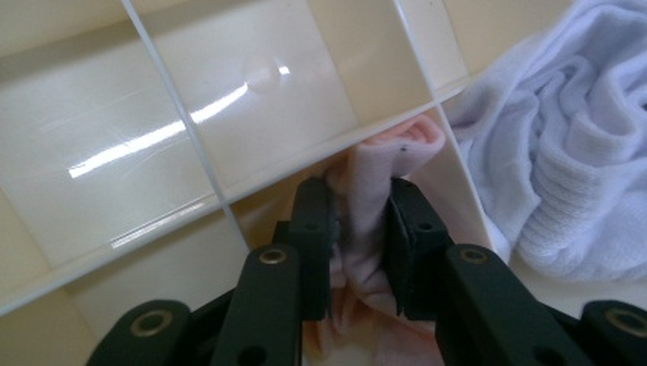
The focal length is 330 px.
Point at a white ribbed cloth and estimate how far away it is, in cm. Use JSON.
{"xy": [548, 115], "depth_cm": 8.5}
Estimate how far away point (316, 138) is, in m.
0.122
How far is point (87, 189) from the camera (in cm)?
10.2
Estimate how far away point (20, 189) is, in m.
0.097
